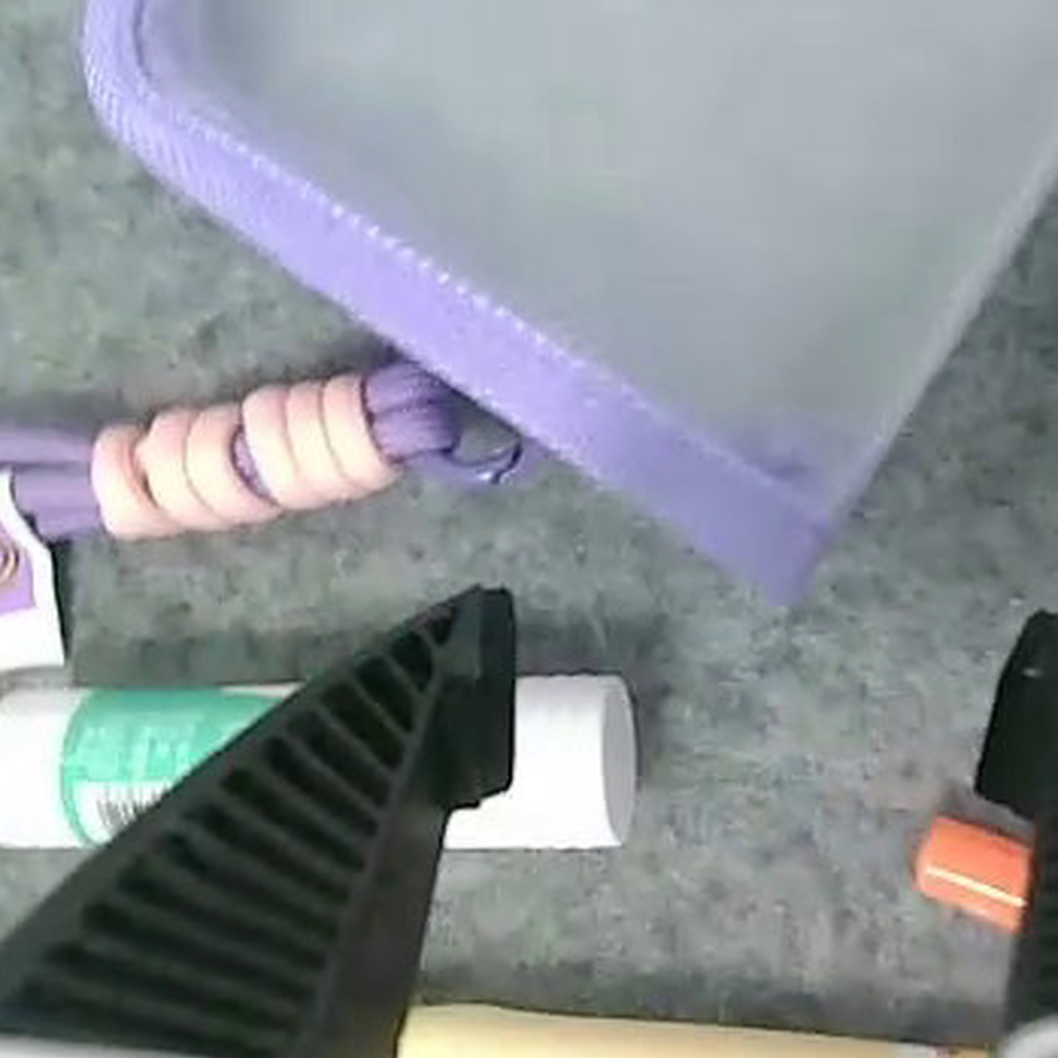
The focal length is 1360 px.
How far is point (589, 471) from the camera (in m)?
0.178
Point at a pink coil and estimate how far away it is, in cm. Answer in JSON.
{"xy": [168, 474], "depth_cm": 18.9}
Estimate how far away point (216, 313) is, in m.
0.193
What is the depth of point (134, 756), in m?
0.183
